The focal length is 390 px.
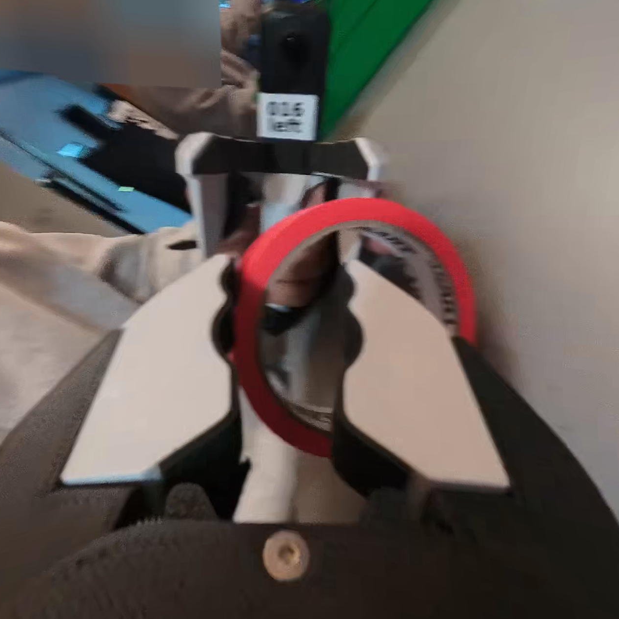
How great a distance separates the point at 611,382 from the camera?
0.125 m

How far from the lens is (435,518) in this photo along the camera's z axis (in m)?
0.067

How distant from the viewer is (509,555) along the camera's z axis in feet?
0.192

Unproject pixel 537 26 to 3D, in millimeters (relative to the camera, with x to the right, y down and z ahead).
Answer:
(142, -179, 243)

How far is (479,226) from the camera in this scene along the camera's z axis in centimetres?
20.0

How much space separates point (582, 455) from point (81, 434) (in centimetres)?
13.3

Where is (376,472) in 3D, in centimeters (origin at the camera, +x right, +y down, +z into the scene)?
(1.1, 2.8, 7.3)

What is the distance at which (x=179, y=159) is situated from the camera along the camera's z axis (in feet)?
0.465

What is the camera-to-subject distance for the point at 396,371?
3.40 inches

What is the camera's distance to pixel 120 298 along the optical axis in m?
0.398

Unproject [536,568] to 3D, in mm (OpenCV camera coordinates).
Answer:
(30, 35, 58)

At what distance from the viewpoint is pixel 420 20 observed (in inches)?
16.60

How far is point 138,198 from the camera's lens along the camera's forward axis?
3384 millimetres

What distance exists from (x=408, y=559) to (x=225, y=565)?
2.3cm

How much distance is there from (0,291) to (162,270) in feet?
0.478
